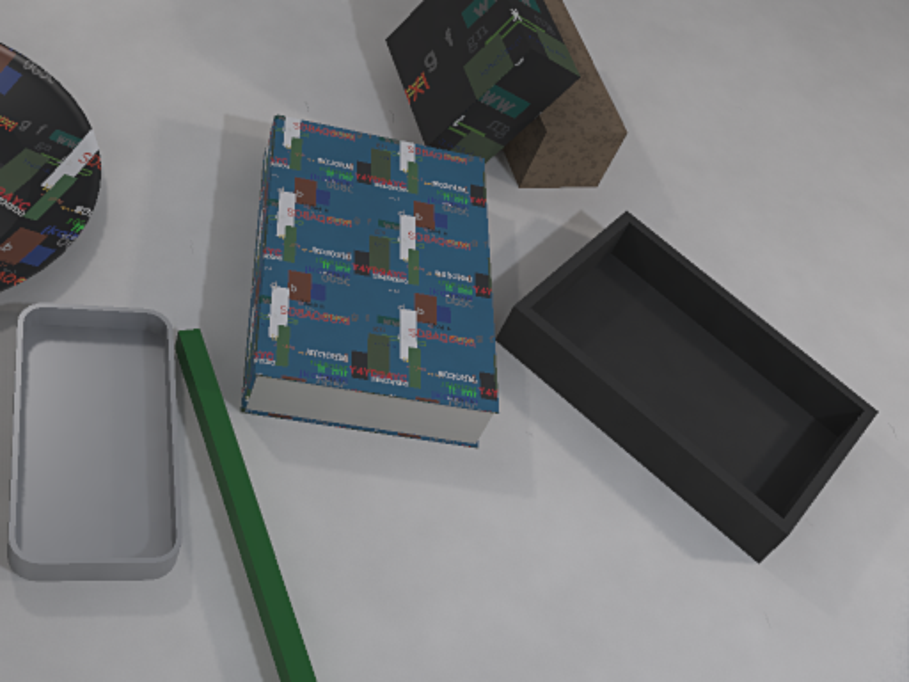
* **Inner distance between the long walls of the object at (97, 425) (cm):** 6.9
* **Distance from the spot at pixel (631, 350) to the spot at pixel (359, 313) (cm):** 17.7
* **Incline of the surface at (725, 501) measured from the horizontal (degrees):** 90
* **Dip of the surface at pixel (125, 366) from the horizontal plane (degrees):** 0
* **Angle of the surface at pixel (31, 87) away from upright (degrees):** 68
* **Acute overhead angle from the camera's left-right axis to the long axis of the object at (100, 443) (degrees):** 80
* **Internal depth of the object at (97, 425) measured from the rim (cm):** 1.4
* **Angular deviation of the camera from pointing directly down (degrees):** 42
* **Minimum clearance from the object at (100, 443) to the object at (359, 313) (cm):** 3.5
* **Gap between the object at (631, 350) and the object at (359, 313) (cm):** 1.3
